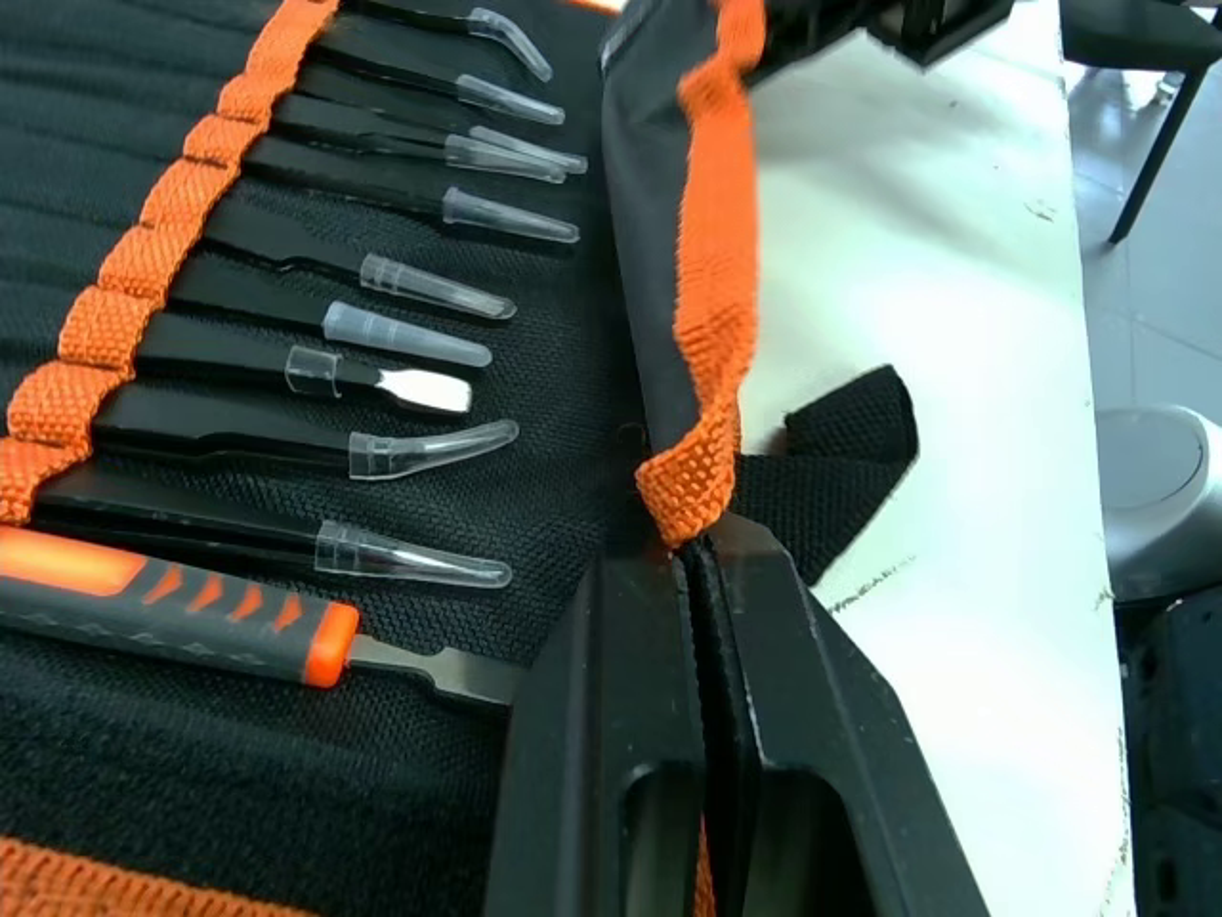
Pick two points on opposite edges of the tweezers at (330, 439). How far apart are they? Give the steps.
Physical size ≈ 5.0 cm
Edges: (98, 416), (478, 455)
Size in the image = √((478 − 98)² + (455 − 416)²) = 382 px
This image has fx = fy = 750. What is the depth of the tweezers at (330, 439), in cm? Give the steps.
Distance = focal length × physical size ÷ size in the image = 750 × 5.0 ÷ 382 = 9.8 cm
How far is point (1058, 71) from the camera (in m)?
0.23
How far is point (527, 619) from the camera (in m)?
0.10
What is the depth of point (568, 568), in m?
0.10
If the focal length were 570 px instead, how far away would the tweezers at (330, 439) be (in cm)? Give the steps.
Distance = focal length × physical size ÷ size in the image = 570 × 5.0 ÷ 382 = 7.5 cm
